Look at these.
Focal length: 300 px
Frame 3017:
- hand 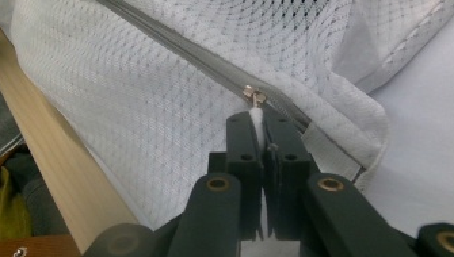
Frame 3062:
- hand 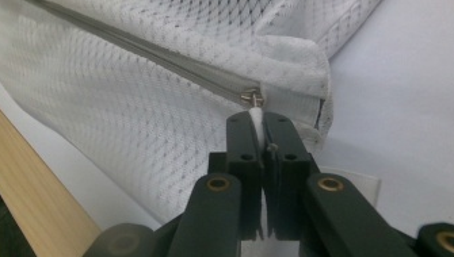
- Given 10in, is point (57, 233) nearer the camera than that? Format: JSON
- {"estimate": true}
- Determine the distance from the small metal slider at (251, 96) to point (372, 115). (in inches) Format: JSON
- {"estimate_in": 2.8}
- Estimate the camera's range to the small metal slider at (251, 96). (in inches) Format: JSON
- {"estimate_in": 5.2}
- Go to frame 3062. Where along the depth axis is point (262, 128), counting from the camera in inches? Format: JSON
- {"estimate_in": 4.0}
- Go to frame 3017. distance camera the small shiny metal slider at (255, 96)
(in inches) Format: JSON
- {"estimate_in": 4.9}
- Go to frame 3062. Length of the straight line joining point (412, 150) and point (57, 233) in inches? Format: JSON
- {"estimate_in": 8.3}
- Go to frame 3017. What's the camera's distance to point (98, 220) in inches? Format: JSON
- {"estimate_in": 7.3}
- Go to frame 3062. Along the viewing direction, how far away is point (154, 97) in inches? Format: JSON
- {"estimate_in": 6.3}
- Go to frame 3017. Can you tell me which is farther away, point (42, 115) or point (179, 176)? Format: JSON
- {"estimate": "point (42, 115)"}
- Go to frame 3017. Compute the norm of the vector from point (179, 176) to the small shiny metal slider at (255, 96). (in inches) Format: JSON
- {"estimate_in": 2.0}
